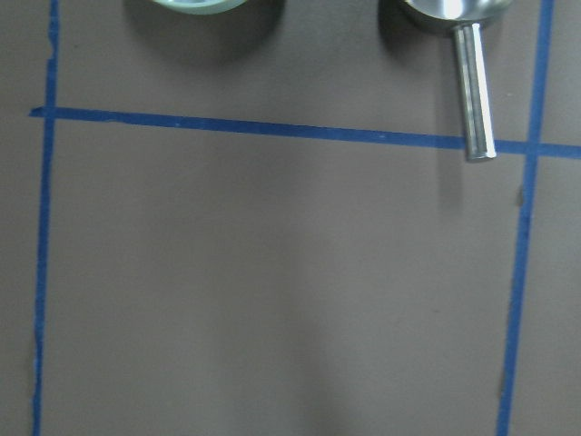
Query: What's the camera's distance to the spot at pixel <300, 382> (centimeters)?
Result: 35.8cm
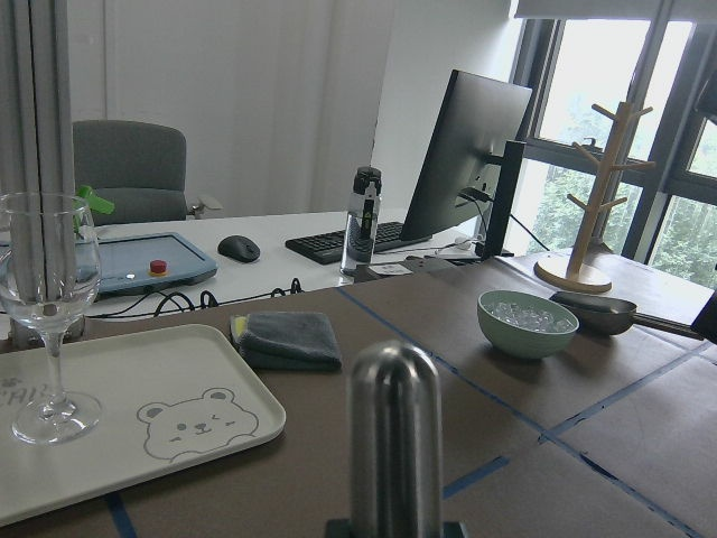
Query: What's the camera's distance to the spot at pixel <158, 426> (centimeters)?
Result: 47.0cm
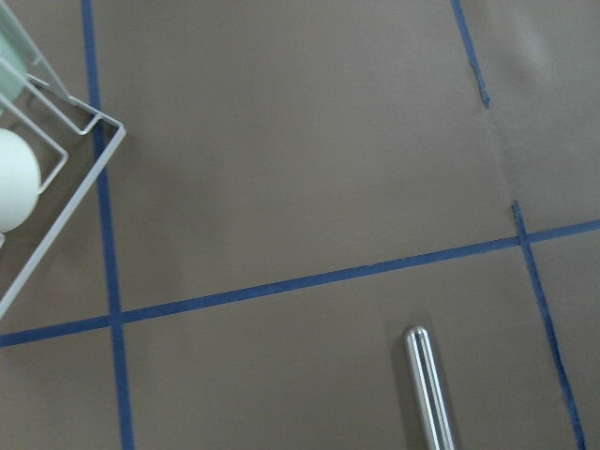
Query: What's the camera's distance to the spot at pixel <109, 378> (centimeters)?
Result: 36.9cm
